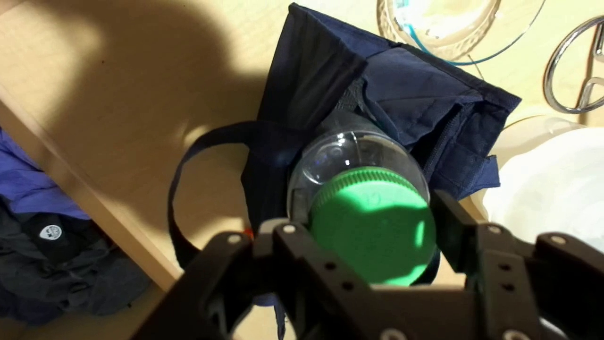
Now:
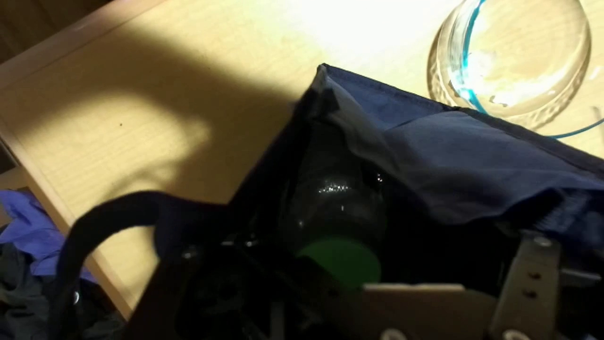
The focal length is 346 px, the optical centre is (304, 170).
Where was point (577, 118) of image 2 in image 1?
[490, 47]
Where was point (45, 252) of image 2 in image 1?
[20, 192]
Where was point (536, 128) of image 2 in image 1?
[459, 56]
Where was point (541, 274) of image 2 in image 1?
on the gripper
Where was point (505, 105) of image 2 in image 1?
[437, 37]
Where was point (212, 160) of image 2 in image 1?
[193, 93]
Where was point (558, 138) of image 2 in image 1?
[476, 64]
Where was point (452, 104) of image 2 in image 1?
[396, 38]
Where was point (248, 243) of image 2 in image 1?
on the gripper
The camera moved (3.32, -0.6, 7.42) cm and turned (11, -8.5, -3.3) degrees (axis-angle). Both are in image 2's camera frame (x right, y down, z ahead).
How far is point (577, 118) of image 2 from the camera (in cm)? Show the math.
Same point in image 1: (490, 47)
Lens distortion: small
Corrected for the turn = (490, 47) rotated by (-11, 8.5, 3.3) degrees = (557, 122)
Disparity in x = 557 - 577 = -20 px
Pixels from centre = 557 - 304 = 253 px
Depth = (focal length * move right - pixels from centre * move ahead) / disparity = (346 * 3.32 - 253 * 7.42) / (-20) = (1148.72 - 1877.26) / (-20) = -728.54 / (-20) = 36.4 cm
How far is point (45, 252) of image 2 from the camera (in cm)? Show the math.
Same point in image 1: (20, 192)
Lens distortion: small
Corrected for the turn = (20, 192) rotated by (-11, 8.5, 3.3) degrees = (89, 241)
Disparity in x = 89 - 45 = 44 px
Pixels from centre = 89 - 304 = -215 px
Depth = (focal length * move right - pixels from centre * move ahead) / disparity = (346 * 3.32 - (-215) * 7.42) / 44 = (1148.72 - (-1595.3)) / 44 = 2744.02 / 44 = 62.4 cm
